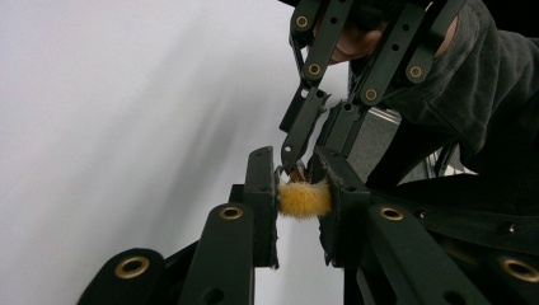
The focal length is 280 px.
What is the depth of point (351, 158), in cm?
121.5
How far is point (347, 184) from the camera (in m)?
0.08
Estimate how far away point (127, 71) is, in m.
0.28
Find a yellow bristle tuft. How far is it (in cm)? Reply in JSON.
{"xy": [305, 197], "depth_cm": 8.5}
